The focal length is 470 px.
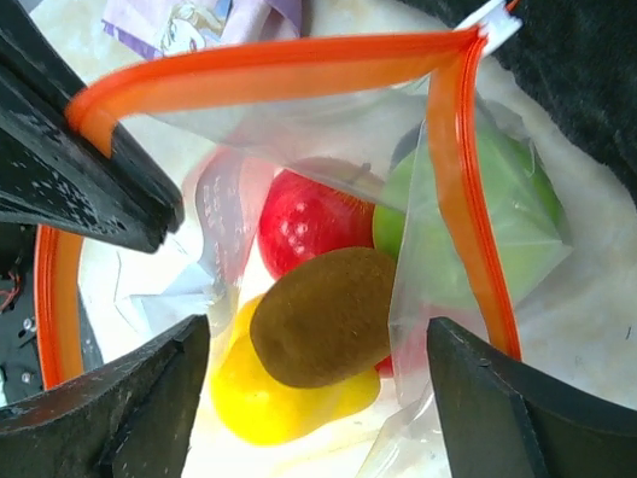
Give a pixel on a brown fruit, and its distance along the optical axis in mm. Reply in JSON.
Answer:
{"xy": [322, 315], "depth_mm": 182}

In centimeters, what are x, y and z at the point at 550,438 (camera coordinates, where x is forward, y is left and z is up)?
(6.9, -3.5, -3.0)

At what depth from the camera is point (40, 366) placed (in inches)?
17.04

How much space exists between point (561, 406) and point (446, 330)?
2.02 inches

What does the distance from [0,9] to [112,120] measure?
1.01 inches

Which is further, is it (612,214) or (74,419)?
(612,214)

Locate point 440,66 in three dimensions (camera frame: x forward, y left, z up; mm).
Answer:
(124, -32, 45)

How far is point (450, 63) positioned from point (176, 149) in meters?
0.337

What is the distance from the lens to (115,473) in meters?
0.081

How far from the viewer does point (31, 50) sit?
92 mm

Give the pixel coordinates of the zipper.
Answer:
(272,68)

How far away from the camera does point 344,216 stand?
23.4 cm

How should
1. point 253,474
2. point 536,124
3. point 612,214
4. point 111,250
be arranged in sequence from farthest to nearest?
point 111,250 → point 253,474 → point 536,124 → point 612,214

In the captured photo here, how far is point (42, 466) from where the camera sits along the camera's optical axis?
6.0 centimetres

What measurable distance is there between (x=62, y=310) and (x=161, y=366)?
4.6 centimetres

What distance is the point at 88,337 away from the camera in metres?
0.427

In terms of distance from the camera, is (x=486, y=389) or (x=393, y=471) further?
(x=393, y=471)

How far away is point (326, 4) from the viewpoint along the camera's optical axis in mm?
381

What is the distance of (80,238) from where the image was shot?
129 millimetres
